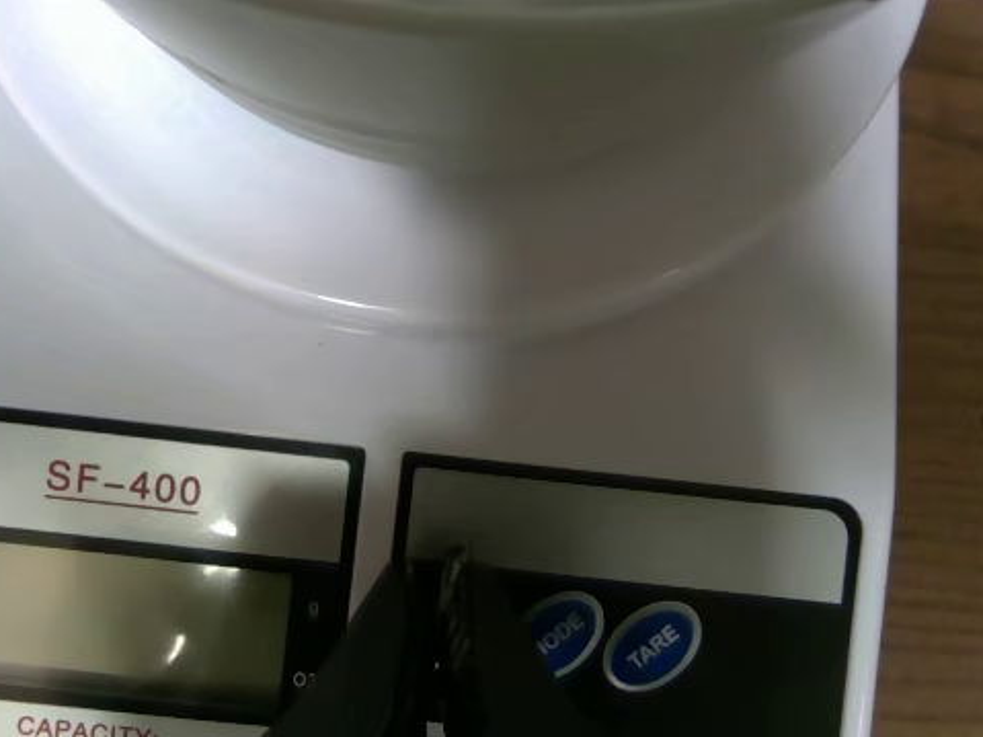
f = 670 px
Q: Looking from the camera, should the label 'the blue TARE button at pixel <651, 647> is on the right of the grey LCD' be rejected? Format: JSON
A: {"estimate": "no"}
Q: Relative to the grey LCD, is steering to the left a move away from or toward it? Format: JSON
A: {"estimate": "toward"}
